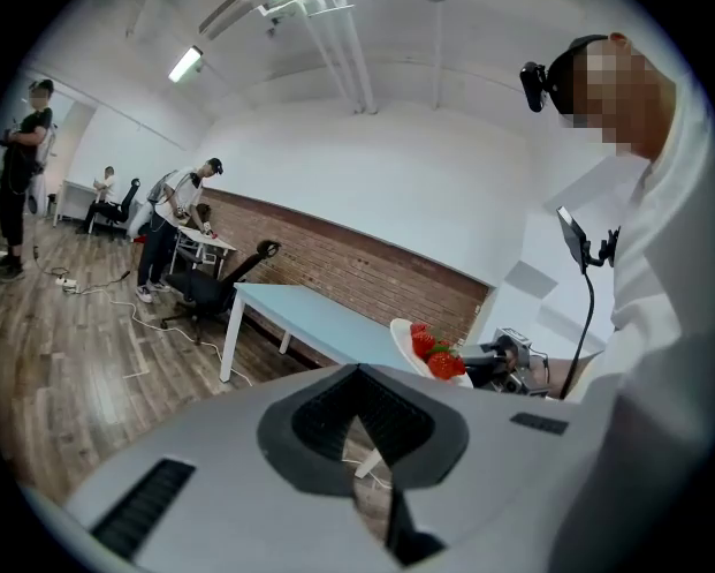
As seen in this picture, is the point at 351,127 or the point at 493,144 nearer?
the point at 493,144

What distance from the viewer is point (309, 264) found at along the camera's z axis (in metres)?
1.678

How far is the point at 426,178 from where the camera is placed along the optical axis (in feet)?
4.204

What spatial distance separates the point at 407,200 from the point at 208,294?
180.5 cm

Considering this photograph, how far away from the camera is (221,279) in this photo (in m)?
2.022

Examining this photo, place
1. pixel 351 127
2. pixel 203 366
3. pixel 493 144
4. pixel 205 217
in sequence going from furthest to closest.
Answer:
1. pixel 205 217
2. pixel 351 127
3. pixel 493 144
4. pixel 203 366

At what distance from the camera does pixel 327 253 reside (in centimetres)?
163.4

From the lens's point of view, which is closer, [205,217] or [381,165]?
[381,165]

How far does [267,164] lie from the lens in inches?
68.52

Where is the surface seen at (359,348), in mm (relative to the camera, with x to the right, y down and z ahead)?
(12, 312, 845)

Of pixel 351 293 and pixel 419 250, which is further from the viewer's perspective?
pixel 351 293

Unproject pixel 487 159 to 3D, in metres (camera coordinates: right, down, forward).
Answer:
(1.175, -1.135, 1.130)

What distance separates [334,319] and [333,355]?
1.215ft

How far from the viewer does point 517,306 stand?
1024mm

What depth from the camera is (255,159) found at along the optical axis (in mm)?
1813

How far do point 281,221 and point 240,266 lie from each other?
0.851 meters

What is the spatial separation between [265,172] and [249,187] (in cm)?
28.7

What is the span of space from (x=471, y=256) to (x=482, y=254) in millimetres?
99

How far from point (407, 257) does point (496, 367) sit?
128.7cm

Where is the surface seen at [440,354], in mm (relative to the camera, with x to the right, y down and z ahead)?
(102, 84, 195)

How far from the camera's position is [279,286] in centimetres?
128.6

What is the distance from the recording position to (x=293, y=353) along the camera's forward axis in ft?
5.528

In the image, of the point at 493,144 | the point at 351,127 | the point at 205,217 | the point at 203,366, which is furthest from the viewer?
the point at 205,217
